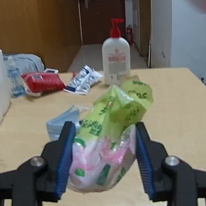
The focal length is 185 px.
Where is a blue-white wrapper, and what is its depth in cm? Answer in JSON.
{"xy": [84, 79], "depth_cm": 57.2}
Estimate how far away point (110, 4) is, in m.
3.95
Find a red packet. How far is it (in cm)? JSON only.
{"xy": [43, 82], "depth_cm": 51.9}
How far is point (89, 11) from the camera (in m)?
4.02
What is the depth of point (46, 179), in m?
0.07
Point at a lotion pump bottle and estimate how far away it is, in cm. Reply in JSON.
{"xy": [116, 55], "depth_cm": 52.1}
